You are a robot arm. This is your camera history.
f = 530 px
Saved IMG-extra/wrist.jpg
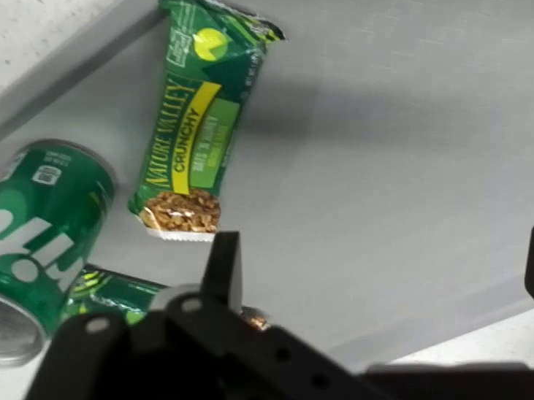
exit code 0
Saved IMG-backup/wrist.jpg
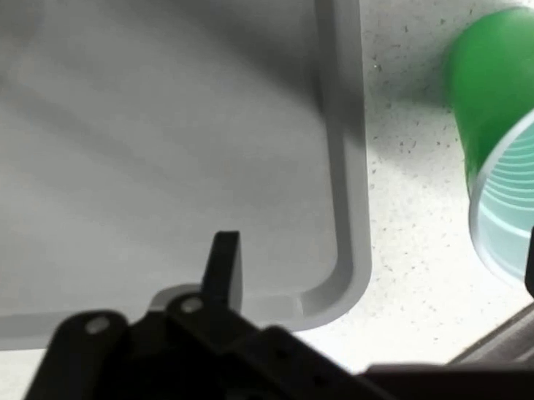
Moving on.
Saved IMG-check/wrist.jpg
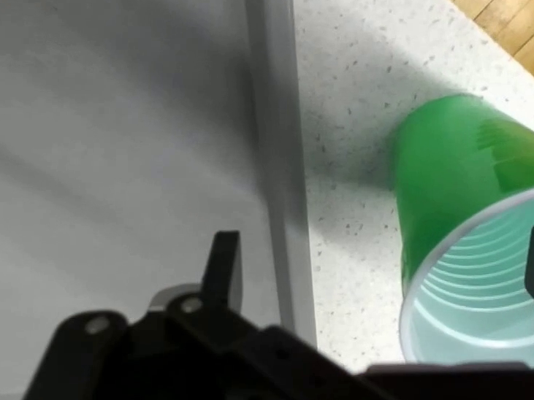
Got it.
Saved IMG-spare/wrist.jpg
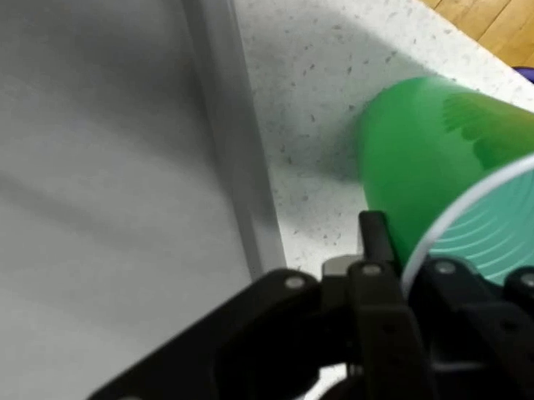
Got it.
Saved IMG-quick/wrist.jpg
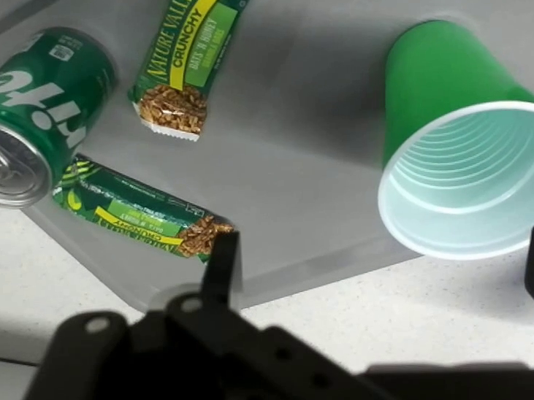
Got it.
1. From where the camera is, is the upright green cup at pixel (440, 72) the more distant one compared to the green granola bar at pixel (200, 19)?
No
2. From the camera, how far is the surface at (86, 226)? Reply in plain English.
From the lens, the surface at (86, 226) is about 435 millimeters away.
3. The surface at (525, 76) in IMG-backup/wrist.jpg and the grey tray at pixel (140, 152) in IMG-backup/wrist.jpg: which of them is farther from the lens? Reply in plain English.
Comparing how far the surface at (525, 76) in IMG-backup/wrist.jpg and the grey tray at pixel (140, 152) in IMG-backup/wrist.jpg are from the camera, the farther is the grey tray at pixel (140, 152) in IMG-backup/wrist.jpg.
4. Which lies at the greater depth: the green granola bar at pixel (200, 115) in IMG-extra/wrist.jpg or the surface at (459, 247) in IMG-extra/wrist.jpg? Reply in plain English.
Between the green granola bar at pixel (200, 115) in IMG-extra/wrist.jpg and the surface at (459, 247) in IMG-extra/wrist.jpg, the more distant from the lens is the surface at (459, 247) in IMG-extra/wrist.jpg.
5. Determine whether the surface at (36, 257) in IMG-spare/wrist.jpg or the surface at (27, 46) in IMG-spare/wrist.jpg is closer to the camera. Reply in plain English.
Of the surface at (36, 257) in IMG-spare/wrist.jpg and the surface at (27, 46) in IMG-spare/wrist.jpg, nearest the camera position is the surface at (27, 46) in IMG-spare/wrist.jpg.
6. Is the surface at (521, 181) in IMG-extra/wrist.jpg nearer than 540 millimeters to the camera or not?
Yes
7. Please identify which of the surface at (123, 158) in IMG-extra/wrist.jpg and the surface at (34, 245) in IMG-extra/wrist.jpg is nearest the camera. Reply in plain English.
Of the surface at (123, 158) in IMG-extra/wrist.jpg and the surface at (34, 245) in IMG-extra/wrist.jpg, the lower depth value goes to the surface at (34, 245) in IMG-extra/wrist.jpg.
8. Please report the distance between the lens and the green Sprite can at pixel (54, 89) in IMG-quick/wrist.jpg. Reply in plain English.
The camera is separated from the green Sprite can at pixel (54, 89) in IMG-quick/wrist.jpg by 276 millimeters.
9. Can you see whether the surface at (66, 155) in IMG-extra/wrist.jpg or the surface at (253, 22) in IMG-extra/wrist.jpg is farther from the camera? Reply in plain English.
Depth comparison of the surface at (66, 155) in IMG-extra/wrist.jpg and the surface at (253, 22) in IMG-extra/wrist.jpg: the farther is the surface at (66, 155) in IMG-extra/wrist.jpg.
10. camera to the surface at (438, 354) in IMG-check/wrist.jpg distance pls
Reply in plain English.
Relative to the camera, the surface at (438, 354) in IMG-check/wrist.jpg sits at a depth of 188 millimeters.
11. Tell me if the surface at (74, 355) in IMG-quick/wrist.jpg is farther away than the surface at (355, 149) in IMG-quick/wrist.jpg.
No
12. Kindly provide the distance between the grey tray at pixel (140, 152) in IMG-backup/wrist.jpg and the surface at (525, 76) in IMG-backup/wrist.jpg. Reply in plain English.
The grey tray at pixel (140, 152) in IMG-backup/wrist.jpg and the surface at (525, 76) in IMG-backup/wrist.jpg are 204 millimeters apart.
